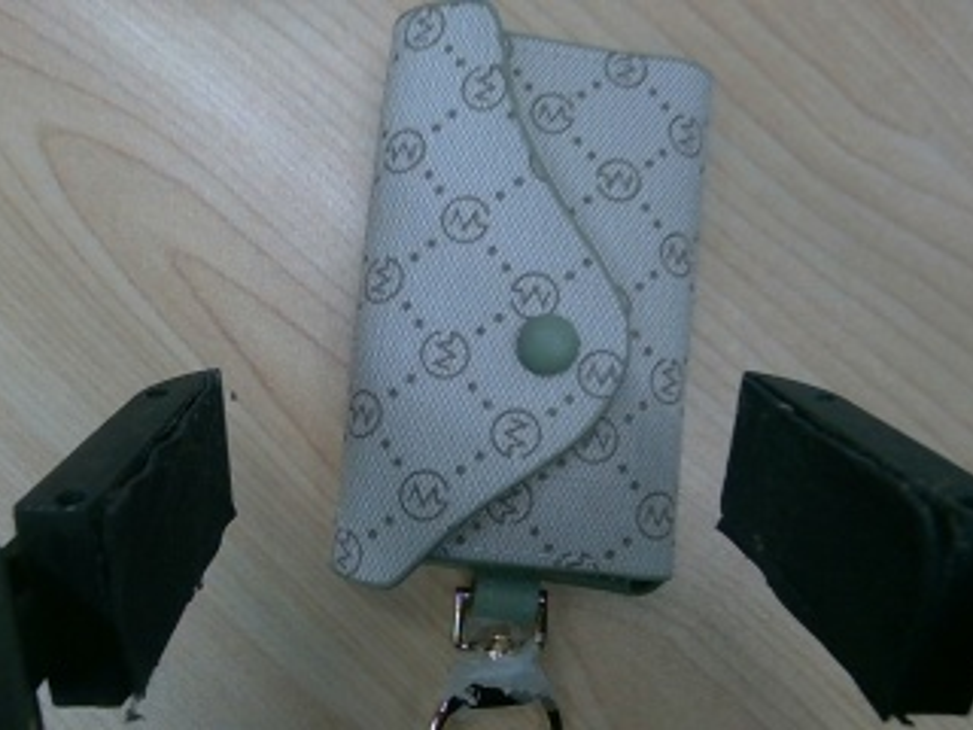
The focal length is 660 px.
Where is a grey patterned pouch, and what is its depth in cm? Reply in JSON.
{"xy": [515, 409], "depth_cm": 11.4}
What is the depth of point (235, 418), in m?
0.137
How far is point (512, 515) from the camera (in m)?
0.117
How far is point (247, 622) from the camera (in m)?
0.133
